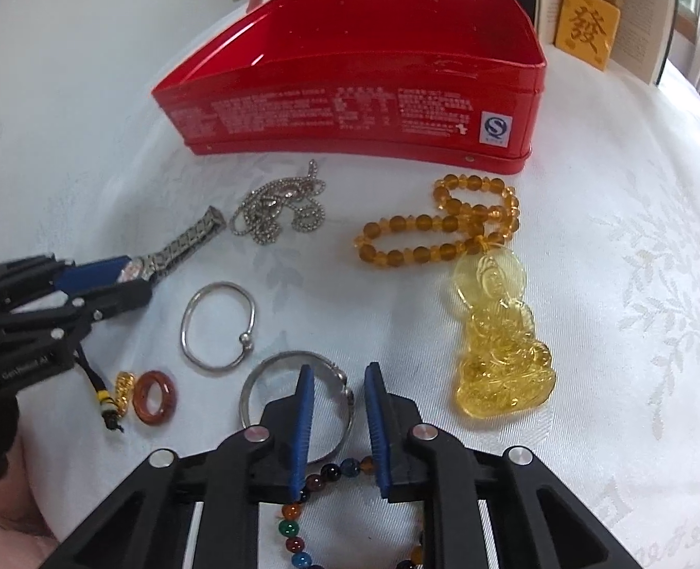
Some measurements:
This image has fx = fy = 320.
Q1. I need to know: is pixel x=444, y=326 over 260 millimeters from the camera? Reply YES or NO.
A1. NO

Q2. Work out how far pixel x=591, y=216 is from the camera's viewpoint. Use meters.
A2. 0.130 meters

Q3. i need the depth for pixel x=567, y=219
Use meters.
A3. 0.133 meters

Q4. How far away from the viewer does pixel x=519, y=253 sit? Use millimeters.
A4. 132 millimeters

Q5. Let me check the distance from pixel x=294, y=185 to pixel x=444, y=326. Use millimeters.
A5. 116 millimeters

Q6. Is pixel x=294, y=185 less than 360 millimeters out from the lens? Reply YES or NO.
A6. YES

